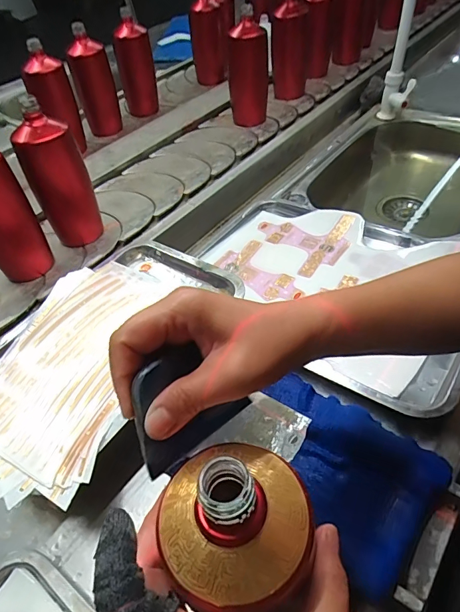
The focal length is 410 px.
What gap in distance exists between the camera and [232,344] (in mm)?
219

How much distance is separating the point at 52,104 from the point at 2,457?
0.752 m

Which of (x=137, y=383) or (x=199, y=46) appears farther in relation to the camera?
(x=199, y=46)

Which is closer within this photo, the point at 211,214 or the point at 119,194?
the point at 119,194

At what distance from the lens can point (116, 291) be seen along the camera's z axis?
51.3 centimetres

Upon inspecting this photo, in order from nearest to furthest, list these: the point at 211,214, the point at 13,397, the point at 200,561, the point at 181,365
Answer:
1. the point at 200,561
2. the point at 181,365
3. the point at 13,397
4. the point at 211,214

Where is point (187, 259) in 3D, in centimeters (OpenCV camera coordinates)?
(-5.6, -6.0, 52.5)

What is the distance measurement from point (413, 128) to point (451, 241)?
504 mm

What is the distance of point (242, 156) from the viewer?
0.807 m

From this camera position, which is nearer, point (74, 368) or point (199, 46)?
point (74, 368)

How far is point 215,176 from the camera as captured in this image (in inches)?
30.17

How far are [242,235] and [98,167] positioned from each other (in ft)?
1.212

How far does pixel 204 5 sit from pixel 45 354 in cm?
111.1

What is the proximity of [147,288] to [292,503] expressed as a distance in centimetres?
36.2

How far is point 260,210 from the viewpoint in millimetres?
683

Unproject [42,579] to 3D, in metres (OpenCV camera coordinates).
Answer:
(-0.153, 0.223, 0.325)

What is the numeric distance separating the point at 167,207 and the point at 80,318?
28.5cm

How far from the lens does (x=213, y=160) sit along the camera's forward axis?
0.814 metres

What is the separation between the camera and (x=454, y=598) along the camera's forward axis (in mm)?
333

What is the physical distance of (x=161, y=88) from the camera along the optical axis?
3.828 ft

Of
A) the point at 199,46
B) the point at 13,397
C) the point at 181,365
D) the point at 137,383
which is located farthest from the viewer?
the point at 199,46

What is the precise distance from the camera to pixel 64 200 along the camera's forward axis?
23.88 inches

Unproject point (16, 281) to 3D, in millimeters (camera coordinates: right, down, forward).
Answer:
(-314, -37, 589)
